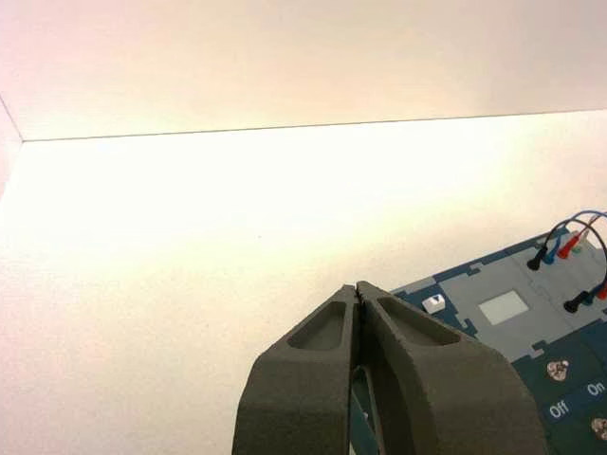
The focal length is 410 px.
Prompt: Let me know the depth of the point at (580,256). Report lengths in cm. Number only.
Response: 44.6

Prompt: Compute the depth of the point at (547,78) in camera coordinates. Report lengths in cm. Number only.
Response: 73.1

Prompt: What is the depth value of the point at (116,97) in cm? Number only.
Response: 62.7

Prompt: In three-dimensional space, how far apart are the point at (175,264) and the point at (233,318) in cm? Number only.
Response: 10.7

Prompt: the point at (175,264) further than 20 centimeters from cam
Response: Yes

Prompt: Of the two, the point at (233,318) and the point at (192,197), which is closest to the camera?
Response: point at (233,318)

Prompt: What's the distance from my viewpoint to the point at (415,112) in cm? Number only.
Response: 73.9

